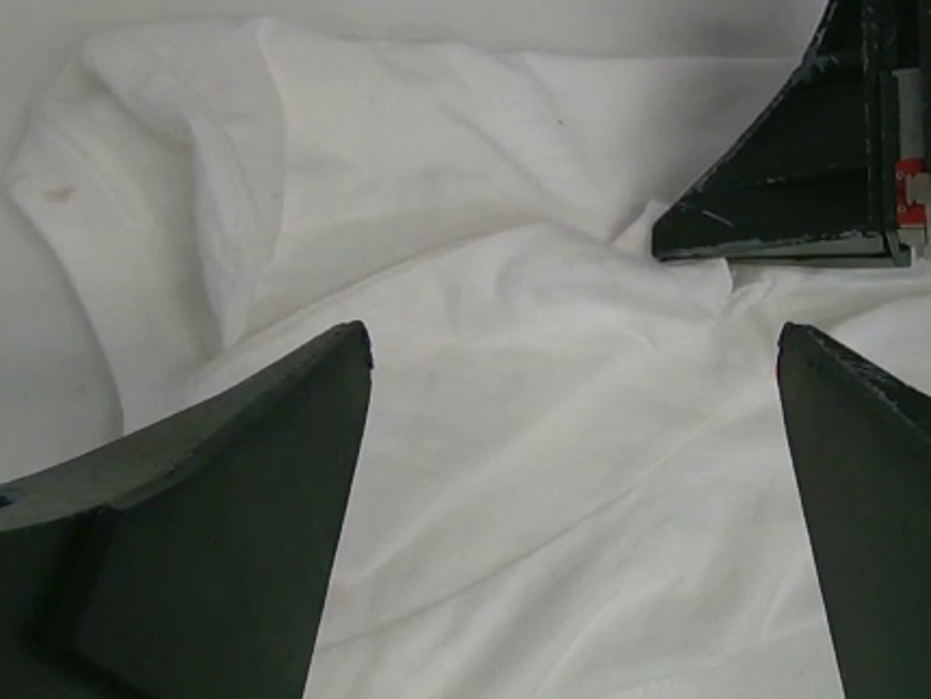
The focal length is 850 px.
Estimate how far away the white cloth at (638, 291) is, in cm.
31.0
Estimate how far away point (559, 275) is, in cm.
30.0
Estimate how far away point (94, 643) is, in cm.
6.7
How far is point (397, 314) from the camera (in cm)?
27.6
